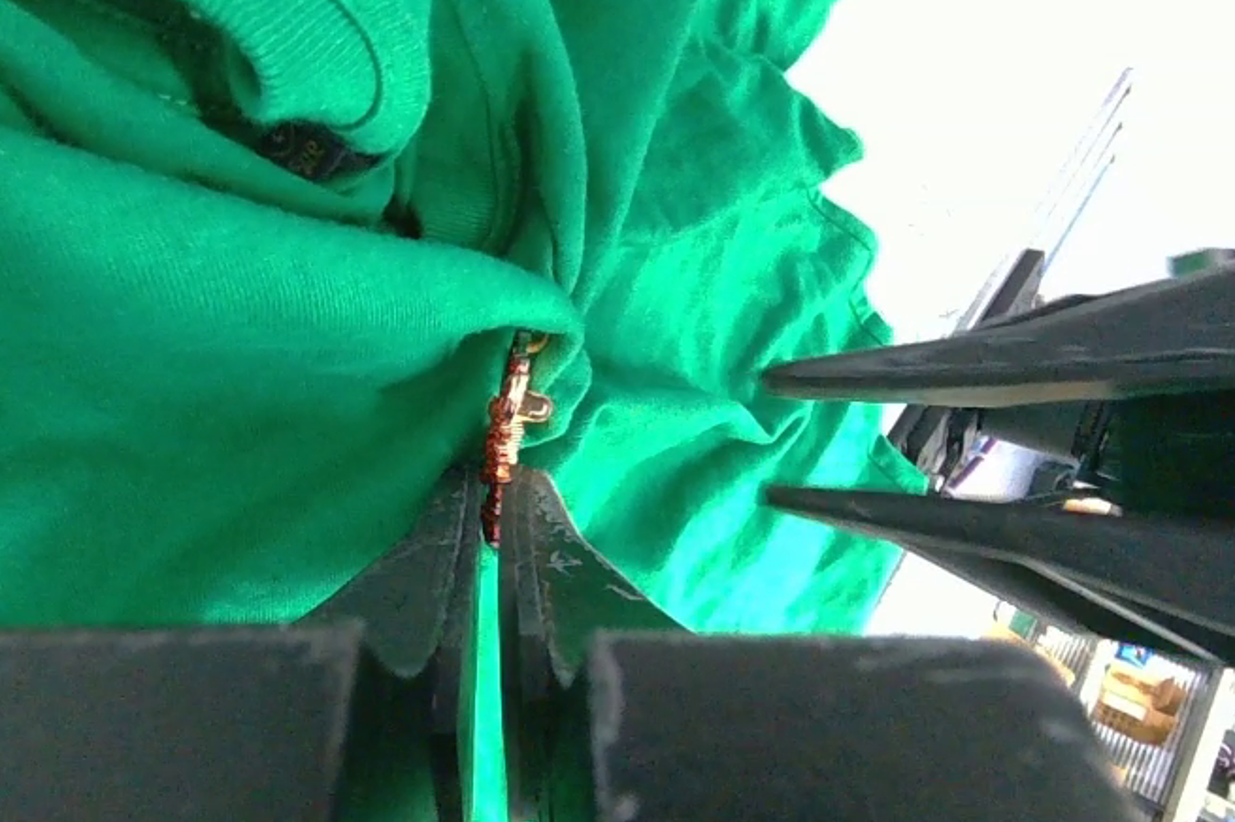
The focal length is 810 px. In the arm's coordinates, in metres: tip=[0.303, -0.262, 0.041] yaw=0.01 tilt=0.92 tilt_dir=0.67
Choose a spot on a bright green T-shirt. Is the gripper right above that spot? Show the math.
Bright green T-shirt: pixel (112, 336)
Spot straight below the gripper: (423, 450)
Gap right in the picture ≈ -0.062 m
Gap up in the picture ≈ 0.042 m
Picture right, in the arm's axes = (cos(yaw), sin(yaw)) = (cos(0.01), sin(0.01)) = (1.000, 0.010)
Picture up, in the arm's axes = (-sin(yaw), cos(yaw)) = (-0.010, 1.000)
Move = gap right × picture right + gap up × picture up = -0.062 × (1.000, 0.010) + 0.042 × (-0.010, 1.000) = (-0.062, 0.041) m
New position = tip + move = (0.303, -0.262) + (-0.062, 0.041) = (0.241, -0.221) m
Length of the move = √((-0.062)² + 0.041²) = 0.074 m
Lined up (within 0.02 m)? 0.074 ≥ 0.02, so no
